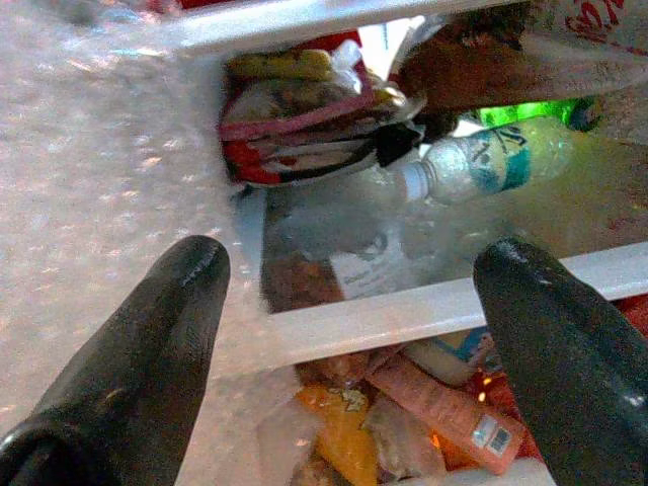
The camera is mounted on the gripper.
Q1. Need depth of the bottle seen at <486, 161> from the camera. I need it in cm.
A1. about 29.7 centimetres

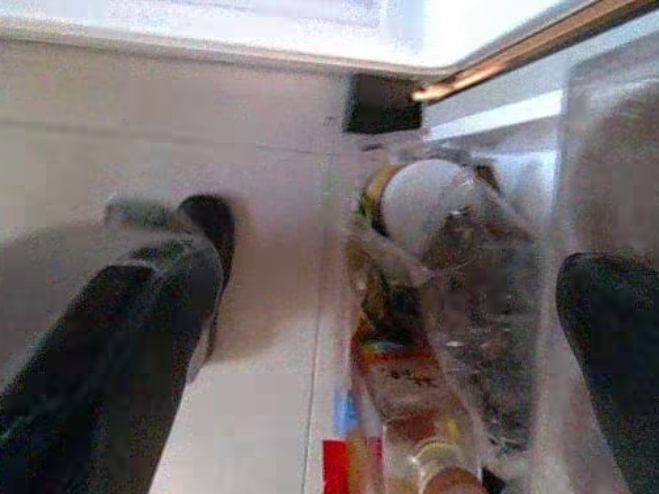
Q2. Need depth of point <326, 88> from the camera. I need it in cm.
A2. about 58.8 centimetres

